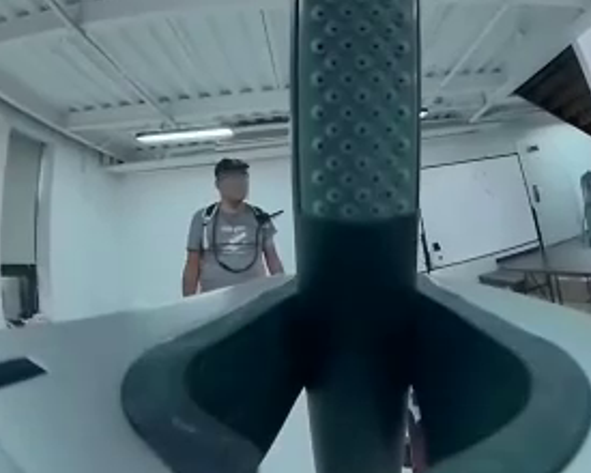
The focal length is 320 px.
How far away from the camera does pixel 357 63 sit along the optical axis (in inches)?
2.19

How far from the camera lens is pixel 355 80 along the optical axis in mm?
57

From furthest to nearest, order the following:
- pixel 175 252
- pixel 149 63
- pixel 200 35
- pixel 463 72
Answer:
pixel 175 252 → pixel 463 72 → pixel 149 63 → pixel 200 35

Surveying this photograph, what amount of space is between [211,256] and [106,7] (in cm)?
168.0

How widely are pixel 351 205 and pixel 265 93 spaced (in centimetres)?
352.2

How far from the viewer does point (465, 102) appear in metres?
3.680

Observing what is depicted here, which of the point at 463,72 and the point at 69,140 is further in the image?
the point at 69,140

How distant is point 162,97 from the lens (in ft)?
10.596

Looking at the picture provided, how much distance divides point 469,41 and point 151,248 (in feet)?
15.737

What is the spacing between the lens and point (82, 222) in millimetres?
4112

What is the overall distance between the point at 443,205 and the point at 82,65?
3.413 metres

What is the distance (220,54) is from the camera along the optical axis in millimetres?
2492

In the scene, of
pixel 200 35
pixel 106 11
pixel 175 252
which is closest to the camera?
pixel 106 11

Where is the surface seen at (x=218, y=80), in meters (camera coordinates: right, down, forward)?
(-0.818, -1.475, 2.960)

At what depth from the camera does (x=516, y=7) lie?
182.2cm

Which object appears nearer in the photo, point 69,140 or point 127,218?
point 69,140

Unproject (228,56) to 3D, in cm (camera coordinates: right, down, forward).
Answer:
(-63.9, -150.3, 253.9)

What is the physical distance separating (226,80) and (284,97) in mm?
643

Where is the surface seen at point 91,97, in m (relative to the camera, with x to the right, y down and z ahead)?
(-2.253, -1.300, 3.087)

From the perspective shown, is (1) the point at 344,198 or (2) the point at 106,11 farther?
(2) the point at 106,11

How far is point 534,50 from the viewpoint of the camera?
2319mm

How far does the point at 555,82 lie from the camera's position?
108.42 inches

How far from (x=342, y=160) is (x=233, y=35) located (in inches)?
105.53
